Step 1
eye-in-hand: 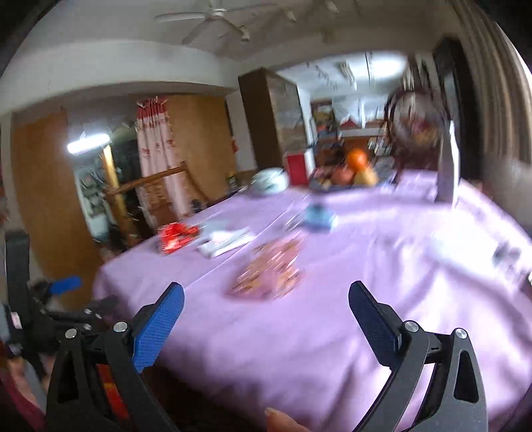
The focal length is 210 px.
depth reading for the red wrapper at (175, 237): 0.45 meters
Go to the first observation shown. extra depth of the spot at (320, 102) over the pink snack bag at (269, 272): 4.36 meters
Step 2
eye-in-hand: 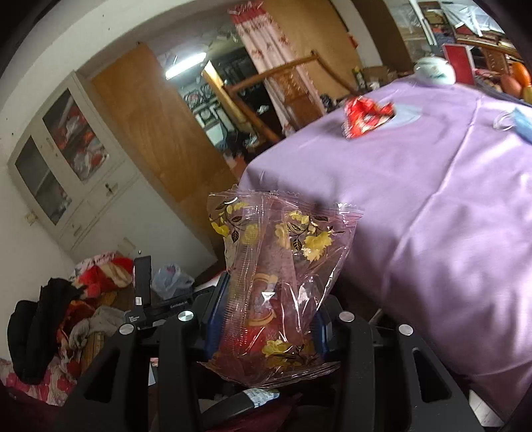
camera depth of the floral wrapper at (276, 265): 0.09 meters
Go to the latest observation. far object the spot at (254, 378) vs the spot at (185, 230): the spot at (185, 230)
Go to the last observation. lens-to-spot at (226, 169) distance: 1.67 meters
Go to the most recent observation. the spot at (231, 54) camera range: 2.75 meters
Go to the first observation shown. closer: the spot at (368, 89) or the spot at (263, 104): the spot at (263, 104)
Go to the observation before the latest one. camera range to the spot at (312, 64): 2.70 meters
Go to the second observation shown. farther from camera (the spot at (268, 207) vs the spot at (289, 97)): the spot at (289, 97)
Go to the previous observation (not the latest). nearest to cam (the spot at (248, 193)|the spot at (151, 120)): the spot at (248, 193)
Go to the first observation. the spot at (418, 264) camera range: 0.23 meters
